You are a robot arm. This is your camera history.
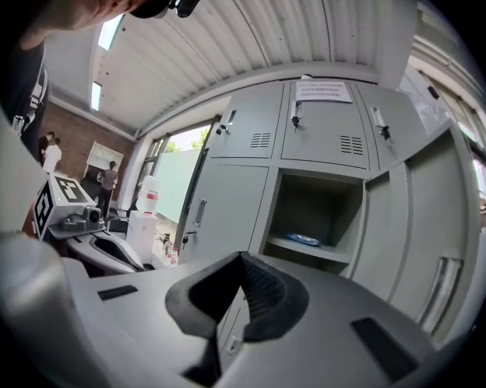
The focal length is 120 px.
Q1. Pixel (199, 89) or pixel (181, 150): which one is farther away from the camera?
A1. Pixel (181, 150).

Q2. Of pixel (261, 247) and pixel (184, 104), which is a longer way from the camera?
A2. Pixel (184, 104).

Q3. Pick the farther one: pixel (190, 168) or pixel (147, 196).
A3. Pixel (190, 168).

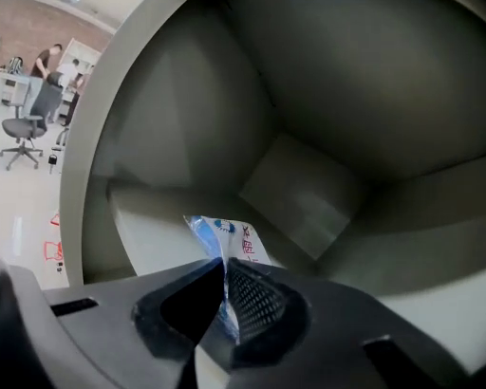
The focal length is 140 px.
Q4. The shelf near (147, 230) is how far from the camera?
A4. 0.11 m.

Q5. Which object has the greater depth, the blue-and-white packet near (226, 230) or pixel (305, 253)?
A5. Pixel (305, 253).

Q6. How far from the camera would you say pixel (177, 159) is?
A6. 0.19 m.

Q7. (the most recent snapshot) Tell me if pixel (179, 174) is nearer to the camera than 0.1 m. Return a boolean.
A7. False

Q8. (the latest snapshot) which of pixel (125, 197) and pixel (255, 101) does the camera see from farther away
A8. Pixel (255, 101).

